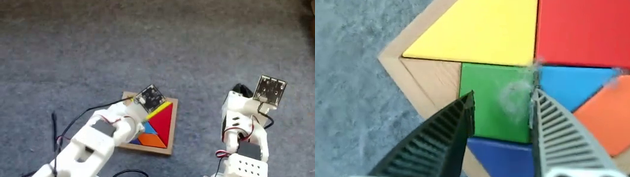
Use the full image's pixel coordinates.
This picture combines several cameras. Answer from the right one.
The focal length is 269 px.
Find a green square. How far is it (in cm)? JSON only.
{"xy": [493, 90], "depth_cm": 13.0}
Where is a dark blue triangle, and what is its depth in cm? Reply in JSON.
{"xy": [502, 162], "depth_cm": 13.0}
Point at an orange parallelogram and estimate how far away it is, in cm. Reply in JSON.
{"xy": [629, 112], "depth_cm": 11.3}
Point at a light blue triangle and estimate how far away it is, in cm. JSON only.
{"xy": [571, 85], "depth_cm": 12.1}
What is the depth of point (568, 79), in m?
0.12
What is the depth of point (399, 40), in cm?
14.2
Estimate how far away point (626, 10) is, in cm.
11.5
